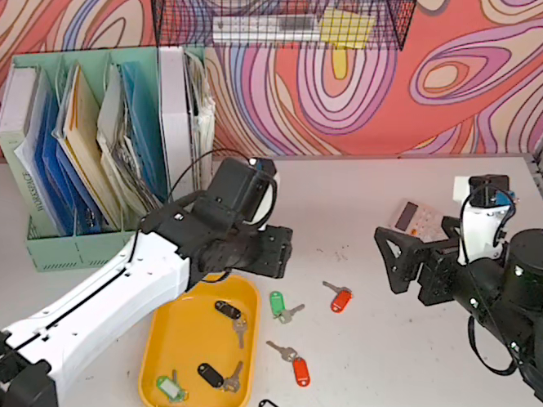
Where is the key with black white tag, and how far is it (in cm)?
(266, 406), 90.2 cm
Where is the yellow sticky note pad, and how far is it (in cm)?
(339, 26), 93.1 cm
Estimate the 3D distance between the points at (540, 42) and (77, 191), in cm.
85.4
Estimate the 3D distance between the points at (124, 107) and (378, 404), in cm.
62.1
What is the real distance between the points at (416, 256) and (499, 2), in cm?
61.9
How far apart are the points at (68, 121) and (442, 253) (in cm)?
59.2
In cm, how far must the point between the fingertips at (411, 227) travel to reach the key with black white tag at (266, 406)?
36.7
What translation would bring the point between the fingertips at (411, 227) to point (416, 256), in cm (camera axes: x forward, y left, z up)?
-9.4, 2.2, -2.8
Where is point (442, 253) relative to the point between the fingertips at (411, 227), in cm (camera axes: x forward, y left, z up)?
-10.4, -0.1, -2.5
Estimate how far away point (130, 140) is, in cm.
94.6
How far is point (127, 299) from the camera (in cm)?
53.5
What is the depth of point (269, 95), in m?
1.160
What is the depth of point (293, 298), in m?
1.013
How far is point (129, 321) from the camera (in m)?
0.548
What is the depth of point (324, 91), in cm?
115.3
